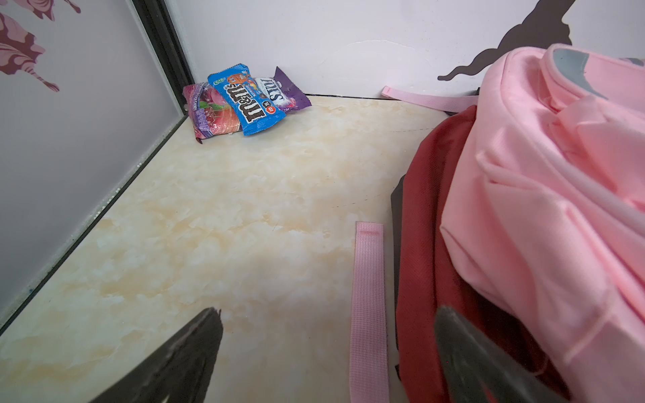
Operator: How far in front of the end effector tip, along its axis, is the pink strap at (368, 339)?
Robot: 3.7 cm
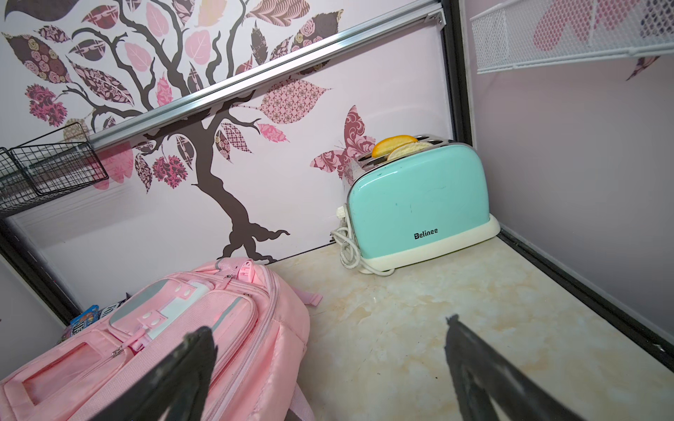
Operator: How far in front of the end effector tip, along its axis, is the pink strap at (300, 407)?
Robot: 7.5 cm
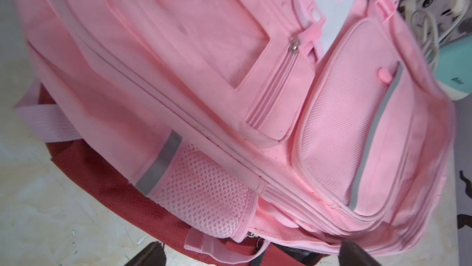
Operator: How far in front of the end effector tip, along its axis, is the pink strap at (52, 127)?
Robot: 6.0 cm
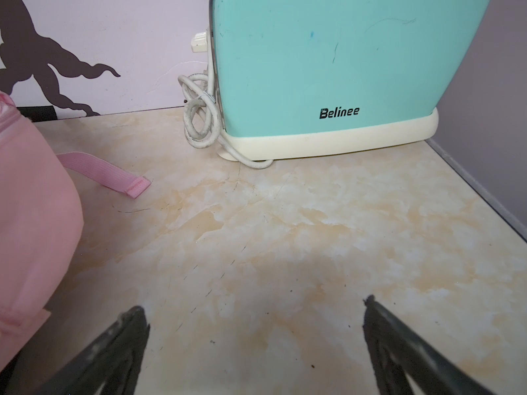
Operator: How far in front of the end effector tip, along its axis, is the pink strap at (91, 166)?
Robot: 20.1 cm
